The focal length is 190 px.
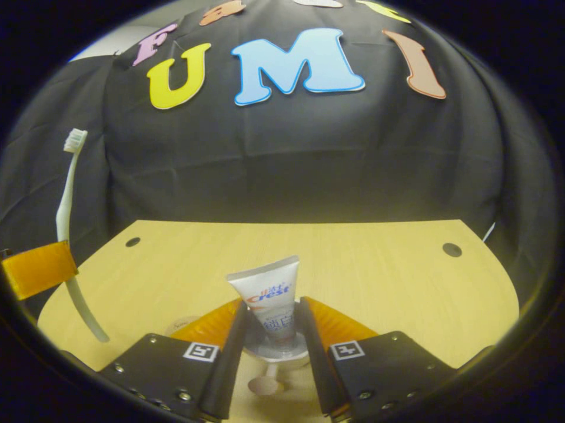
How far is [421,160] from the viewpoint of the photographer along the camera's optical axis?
0.380 m

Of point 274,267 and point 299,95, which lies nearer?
point 274,267

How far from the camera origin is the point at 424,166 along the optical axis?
383mm

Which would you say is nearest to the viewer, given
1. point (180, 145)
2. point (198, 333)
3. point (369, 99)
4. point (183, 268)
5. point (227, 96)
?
point (198, 333)

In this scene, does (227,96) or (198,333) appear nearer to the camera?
(198,333)

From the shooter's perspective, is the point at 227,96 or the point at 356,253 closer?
the point at 356,253

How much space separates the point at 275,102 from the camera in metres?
0.410

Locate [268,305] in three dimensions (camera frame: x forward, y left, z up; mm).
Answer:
(110, 9, -70)

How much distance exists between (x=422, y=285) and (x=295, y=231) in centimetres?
29.6

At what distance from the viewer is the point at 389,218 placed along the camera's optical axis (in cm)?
46.5

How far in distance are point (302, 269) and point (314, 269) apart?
0.79 inches

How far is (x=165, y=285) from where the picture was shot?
0.269 meters

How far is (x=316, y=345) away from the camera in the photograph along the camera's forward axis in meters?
0.075

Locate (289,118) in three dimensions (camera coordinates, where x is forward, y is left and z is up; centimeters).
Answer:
(42.2, -2.0, 26.4)

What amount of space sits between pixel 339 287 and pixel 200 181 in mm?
507

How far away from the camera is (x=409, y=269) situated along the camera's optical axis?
26.1 centimetres

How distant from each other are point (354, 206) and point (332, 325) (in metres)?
0.423

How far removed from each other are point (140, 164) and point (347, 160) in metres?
0.731

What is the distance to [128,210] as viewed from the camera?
26.57 inches

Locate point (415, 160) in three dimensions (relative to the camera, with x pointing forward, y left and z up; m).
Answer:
(0.384, -0.347, 0.154)

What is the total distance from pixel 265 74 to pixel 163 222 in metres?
0.584

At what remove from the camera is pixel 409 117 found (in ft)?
1.119

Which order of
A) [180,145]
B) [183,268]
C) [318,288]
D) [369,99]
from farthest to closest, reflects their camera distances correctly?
[180,145], [369,99], [183,268], [318,288]
